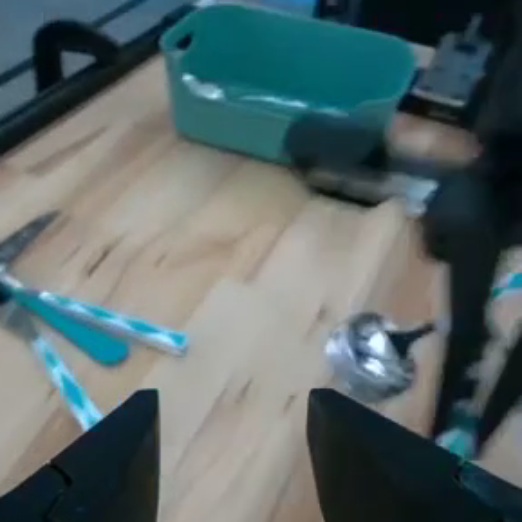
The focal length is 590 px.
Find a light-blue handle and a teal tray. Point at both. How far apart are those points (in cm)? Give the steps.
Light-blue handle: pixel (158, 336), depth ≈ 35.8 cm
Teal tray: pixel (266, 65), depth ≈ 56.5 cm
Difference across the image ≈ 27.2 cm
Depth difference = 56.5 − 35.8 = 20.7 cm
Straight-line distance = √(difference across the image² + depth difference²) = √(27.2² + 20.7²) = 34.2 cm
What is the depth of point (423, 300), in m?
0.400
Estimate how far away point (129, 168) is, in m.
0.492
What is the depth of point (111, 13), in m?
2.835
